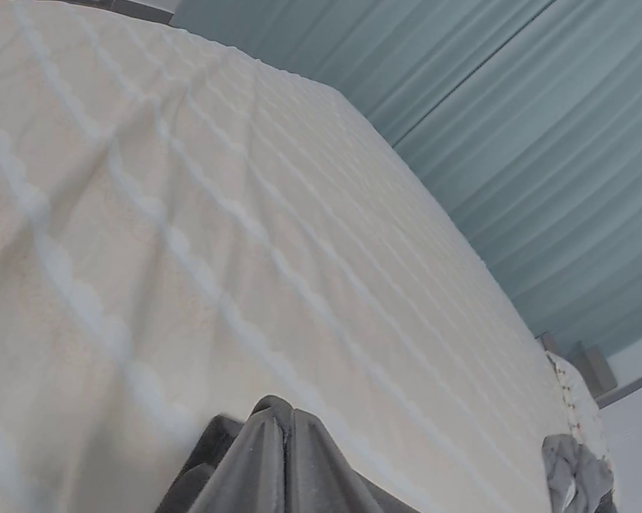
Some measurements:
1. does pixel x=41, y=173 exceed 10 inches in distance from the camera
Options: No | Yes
No
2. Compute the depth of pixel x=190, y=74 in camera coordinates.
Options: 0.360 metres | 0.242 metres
0.360 metres
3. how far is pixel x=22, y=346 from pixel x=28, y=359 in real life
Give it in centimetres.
0.7 centimetres
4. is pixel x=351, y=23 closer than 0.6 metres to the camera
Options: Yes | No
No
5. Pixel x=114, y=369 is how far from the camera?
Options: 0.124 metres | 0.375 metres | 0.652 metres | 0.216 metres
0.124 metres
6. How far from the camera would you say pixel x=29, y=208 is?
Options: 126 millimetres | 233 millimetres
126 millimetres
